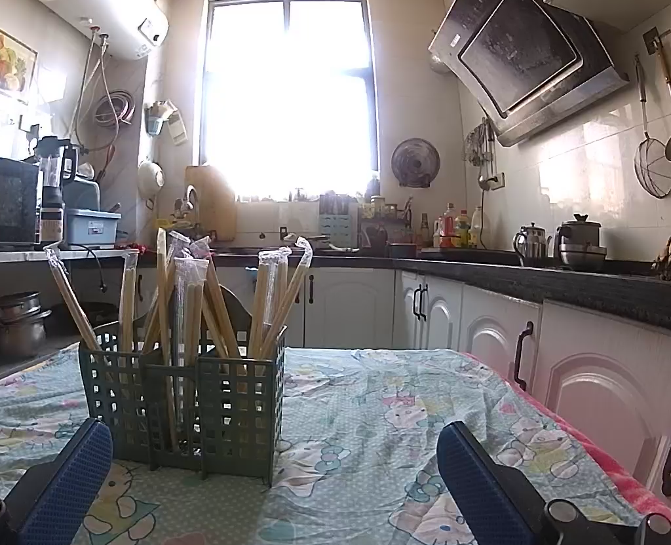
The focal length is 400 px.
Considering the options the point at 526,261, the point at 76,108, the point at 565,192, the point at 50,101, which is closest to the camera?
the point at 526,261

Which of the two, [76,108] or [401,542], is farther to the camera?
[76,108]

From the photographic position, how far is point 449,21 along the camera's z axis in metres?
1.394

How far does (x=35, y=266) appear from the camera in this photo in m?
1.454

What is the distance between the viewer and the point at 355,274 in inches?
71.60

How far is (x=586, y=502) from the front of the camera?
0.244m

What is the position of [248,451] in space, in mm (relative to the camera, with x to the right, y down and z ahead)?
(-68, 144, 298)

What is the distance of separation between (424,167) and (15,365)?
225.8 cm

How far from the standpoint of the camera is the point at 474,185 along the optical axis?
2.237 metres

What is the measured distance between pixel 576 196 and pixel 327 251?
1314 mm

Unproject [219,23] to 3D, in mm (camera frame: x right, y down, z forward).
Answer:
(-755, -1838, 2430)

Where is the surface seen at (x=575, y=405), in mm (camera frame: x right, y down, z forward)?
(355, 177, 485)

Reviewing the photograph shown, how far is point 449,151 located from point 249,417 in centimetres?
235.9

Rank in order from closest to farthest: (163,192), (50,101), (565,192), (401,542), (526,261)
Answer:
(401,542)
(526,261)
(565,192)
(50,101)
(163,192)

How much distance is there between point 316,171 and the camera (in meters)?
2.431

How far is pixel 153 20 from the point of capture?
1.745 meters

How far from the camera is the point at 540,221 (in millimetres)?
1528

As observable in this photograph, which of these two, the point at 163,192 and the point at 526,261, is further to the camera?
the point at 163,192

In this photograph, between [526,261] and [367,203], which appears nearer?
[526,261]

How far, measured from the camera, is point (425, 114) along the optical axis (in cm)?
236.1

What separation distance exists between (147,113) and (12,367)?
1.682m

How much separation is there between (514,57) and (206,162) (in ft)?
6.215

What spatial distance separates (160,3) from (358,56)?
53.73 inches
